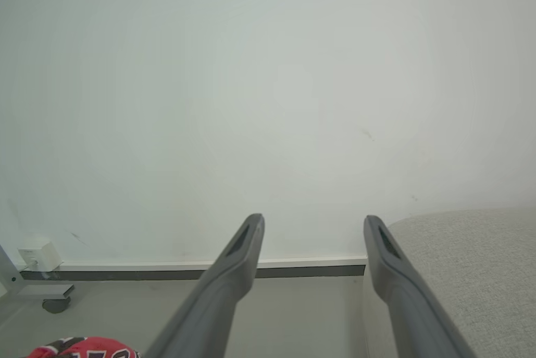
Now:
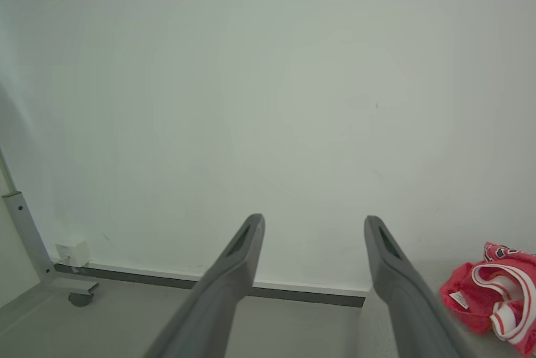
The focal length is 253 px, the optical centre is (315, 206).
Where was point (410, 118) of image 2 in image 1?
[396, 69]
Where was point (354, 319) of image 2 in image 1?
[353, 288]
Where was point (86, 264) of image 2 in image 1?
[57, 267]
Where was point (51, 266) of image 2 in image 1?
[18, 274]
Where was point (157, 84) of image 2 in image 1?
[109, 52]
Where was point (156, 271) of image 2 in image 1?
[136, 266]
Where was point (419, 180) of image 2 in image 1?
[409, 137]
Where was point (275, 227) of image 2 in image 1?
[263, 203]
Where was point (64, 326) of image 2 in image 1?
[43, 335]
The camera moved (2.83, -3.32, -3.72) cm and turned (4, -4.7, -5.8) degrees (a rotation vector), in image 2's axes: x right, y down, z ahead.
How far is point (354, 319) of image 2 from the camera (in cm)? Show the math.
In image 1: (353, 288)
Lens distortion: small
Corrected for the turn = (353, 288) rotated by (-4, 4.7, 5.8) degrees = (366, 314)
Shift in x = 366 − 354 = 12 px
Pixels from centre = 366 − 315 = 51 px
Depth = (focal length × move right − pixels from centre × move ahead) / shift = (253 × 2.83 − 51 × (-3.72)) / 12 = (715.99 − (-189.72)) / 12 = 905.71 / 12 = 75.5 cm
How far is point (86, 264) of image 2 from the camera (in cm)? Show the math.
In image 1: (57, 267)
Lens distortion: too large to triangulate
Depth by eye ≈ 88.1 cm
